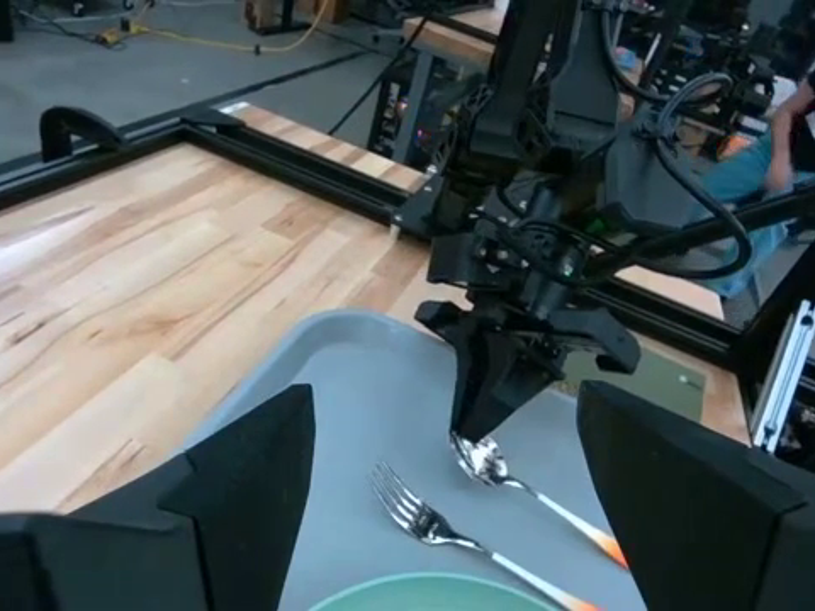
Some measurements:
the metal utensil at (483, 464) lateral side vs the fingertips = right
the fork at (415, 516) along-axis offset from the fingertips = 20.2 cm
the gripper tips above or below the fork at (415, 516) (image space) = above
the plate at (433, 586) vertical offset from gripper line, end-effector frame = 19.1 cm down
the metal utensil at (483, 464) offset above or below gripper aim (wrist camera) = 19.7 cm down
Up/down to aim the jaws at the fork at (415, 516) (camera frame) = down
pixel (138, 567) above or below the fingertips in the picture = below
